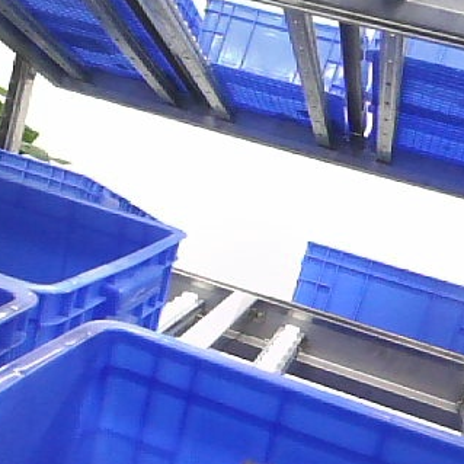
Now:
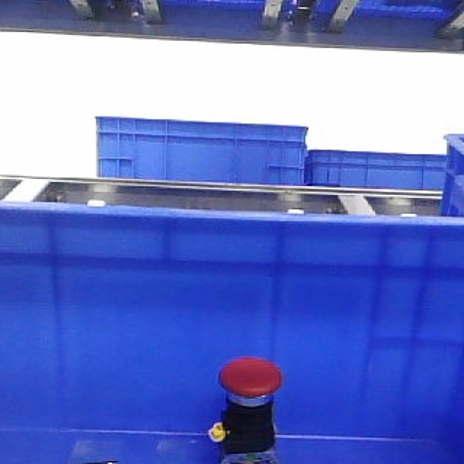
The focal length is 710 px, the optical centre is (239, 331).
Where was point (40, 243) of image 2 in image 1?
[268, 410]
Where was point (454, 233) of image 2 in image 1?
out of view
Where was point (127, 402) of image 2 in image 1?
out of view
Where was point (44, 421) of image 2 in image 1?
out of view
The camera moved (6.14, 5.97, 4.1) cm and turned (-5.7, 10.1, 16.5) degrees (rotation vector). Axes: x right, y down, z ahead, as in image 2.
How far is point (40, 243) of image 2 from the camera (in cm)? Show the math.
In image 1: (268, 410)
Lens distortion: small
Corrected for the turn = (268, 410) rotated by (5.7, -10.1, -16.5) degrees = (155, 347)
Disparity in x = 155 − 40 = 115 px
Pixels from centre = 155 − 239 = -84 px
Depth = (focal length × move right − pixels from centre × move ahead) ÷ disparity = (710 × 6.14 − (-84) × 4.1) ÷ 115 = (4359.4 − (-344.4)) ÷ 115 = 4703.8 ÷ 115 = 40.9 cm
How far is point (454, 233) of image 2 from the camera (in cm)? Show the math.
In image 1: out of view, so can't triangulate
Depth ≈ 40.8 cm
